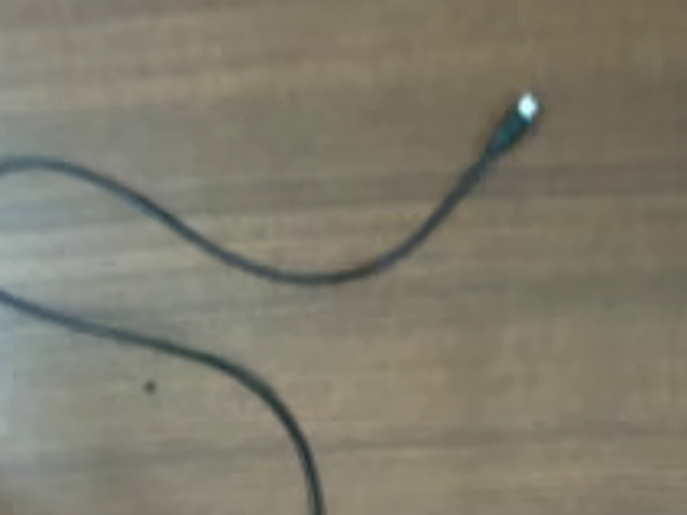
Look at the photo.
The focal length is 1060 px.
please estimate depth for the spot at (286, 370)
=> 17 in
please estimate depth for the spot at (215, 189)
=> 18 in
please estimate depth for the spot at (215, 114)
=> 18 in
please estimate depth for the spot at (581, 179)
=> 17 in
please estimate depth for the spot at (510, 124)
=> 17 in
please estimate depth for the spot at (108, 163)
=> 18 in
